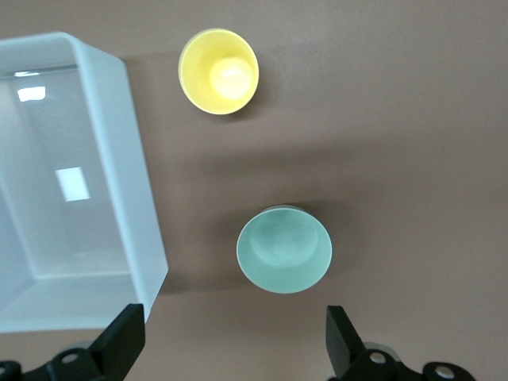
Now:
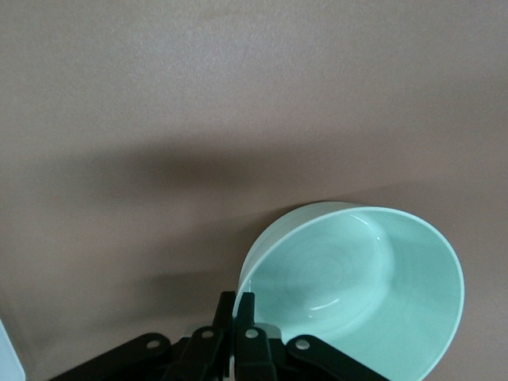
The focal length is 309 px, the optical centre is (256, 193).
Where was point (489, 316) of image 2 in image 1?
[379, 275]
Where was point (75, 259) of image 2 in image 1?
[190, 223]
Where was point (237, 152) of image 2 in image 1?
[256, 187]
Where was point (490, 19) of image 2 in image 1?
[366, 139]
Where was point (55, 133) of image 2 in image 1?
[189, 176]
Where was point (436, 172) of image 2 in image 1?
[345, 201]
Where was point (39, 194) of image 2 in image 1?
[180, 197]
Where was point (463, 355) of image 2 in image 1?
[367, 294]
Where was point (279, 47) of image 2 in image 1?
[274, 148]
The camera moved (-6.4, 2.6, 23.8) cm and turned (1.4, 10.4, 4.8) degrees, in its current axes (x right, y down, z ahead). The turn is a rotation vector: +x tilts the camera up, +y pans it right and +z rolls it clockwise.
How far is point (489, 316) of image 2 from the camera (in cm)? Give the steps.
Same point in image 1: (379, 275)
Lens distortion: small
Corrected for the turn = (379, 275) rotated by (-1.4, -10.4, -4.8) degrees = (325, 271)
Parallax in x = 325 - 489 = -164 px
Pixels from centre = 325 - 256 = 69 px
Depth = (focal length * move right - pixels from centre * move ahead) / parallax = (309 * (-6.4) - 69 * 23.8) / (-164) = (-1977.6 - 1642.2) / (-164) = -3619.8 / (-164) = 22.1 cm
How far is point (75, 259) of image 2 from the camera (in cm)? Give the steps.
Same point in image 1: (190, 223)
Lens distortion: small
Corrected for the turn = (190, 223) rotated by (-1.4, -10.4, -4.8) degrees = (131, 241)
Parallax in x = 131 - 75 = 56 px
Pixels from centre = 131 - 256 = -125 px
Depth = (focal length * move right - pixels from centre * move ahead) / parallax = (309 * (-6.4) - (-125) * 23.8) / 56 = (-1977.6 - (-2975)) / 56 = 997.4 / 56 = 17.8 cm
